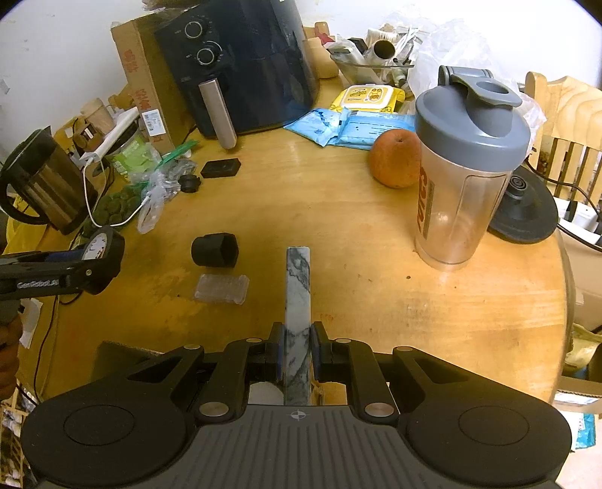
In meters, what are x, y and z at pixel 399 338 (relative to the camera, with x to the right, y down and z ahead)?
(0.098, 0.075, 0.256)

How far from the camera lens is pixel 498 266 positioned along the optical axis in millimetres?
262

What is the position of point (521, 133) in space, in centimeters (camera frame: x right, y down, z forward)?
(14.8, -8.4, 12.8)

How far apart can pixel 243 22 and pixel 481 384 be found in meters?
0.500

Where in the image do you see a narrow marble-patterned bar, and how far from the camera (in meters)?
(298, 297), 0.124 meters

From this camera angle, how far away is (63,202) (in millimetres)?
502

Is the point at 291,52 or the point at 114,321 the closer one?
the point at 114,321

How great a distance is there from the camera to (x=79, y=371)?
0.319m

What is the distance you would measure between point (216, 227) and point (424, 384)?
1.227 feet

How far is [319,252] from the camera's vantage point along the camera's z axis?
0.331m

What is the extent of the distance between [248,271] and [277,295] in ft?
0.175

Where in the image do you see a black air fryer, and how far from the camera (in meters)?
[241,64], 0.378 meters

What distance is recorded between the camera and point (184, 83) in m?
0.418

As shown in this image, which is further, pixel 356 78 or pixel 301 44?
pixel 356 78

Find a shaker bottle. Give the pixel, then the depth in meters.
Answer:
[467, 169], 0.160 meters

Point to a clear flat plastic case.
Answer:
(222,289)

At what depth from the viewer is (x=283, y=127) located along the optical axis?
0.496 meters

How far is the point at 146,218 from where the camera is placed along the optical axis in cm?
44.5

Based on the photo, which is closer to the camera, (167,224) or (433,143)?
(433,143)

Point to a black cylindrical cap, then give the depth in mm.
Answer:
(215, 250), 320 mm

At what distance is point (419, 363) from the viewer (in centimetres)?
8.1

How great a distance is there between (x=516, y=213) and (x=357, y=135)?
25.3 centimetres
